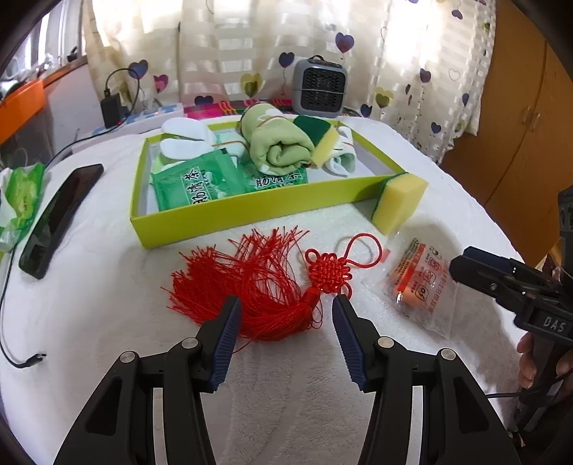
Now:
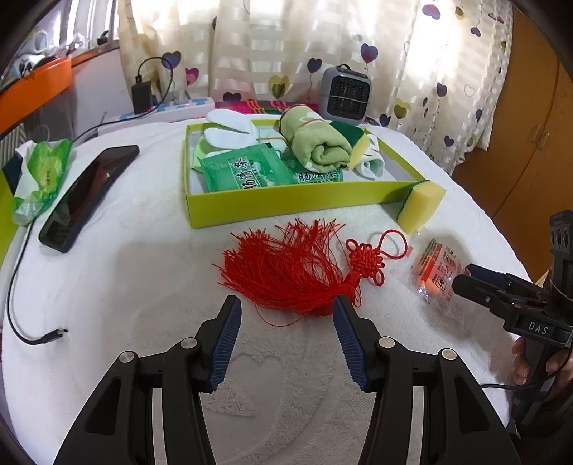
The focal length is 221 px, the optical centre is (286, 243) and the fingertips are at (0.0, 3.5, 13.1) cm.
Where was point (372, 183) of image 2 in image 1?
[341, 181]
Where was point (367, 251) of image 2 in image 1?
[331, 262]
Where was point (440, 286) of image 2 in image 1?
[421, 296]
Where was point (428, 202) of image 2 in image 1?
[406, 197]
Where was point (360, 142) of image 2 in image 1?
[327, 137]
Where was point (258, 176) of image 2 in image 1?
[209, 187]
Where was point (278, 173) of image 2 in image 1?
[231, 181]
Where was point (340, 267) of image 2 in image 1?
[299, 282]
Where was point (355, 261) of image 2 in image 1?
[315, 275]
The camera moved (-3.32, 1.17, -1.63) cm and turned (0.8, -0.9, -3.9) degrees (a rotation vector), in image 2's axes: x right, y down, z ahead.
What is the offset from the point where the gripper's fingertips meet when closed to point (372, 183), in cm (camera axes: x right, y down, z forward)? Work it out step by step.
In image 1: (341, 181)
Lens distortion: too large to triangulate
Depth ≈ 19.9 cm
Right of the camera ≈ 8.4 cm
Down from the camera ≈ -5.8 cm
Offset = (right, down, depth) - fingertips = (8.4, -5.8, 19.9) - (0.0, 3.5, 13.1) = (8.4, -9.3, 6.8) cm
Between the fingers? no
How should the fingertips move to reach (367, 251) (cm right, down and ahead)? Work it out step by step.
In image 1: (331, 262)
Lens distortion: too large to triangulate
Depth ≈ 17.3 cm
Right of the camera ≈ 6.7 cm
Down from the camera ≈ 0.7 cm
Offset = (right, down, depth) - fingertips = (6.7, 0.7, 17.3) - (0.0, 3.5, 13.1) = (6.7, -2.8, 4.2) cm
Between the fingers? no
